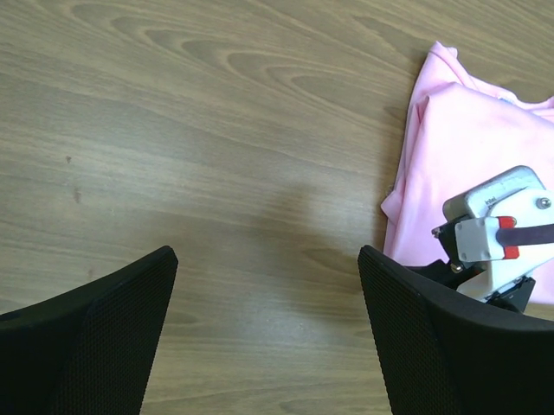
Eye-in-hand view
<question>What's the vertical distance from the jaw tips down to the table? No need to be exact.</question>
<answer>133 millimeters</answer>
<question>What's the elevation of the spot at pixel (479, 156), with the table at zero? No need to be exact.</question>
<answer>26 millimeters</answer>
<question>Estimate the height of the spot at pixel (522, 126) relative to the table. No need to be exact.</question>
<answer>26 millimeters</answer>
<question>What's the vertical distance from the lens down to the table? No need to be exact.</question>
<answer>276 millimeters</answer>
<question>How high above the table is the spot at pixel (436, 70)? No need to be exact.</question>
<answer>18 millimeters</answer>
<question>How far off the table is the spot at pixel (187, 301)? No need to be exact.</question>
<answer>0 millimeters</answer>
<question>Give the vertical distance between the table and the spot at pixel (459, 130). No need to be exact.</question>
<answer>29 millimeters</answer>
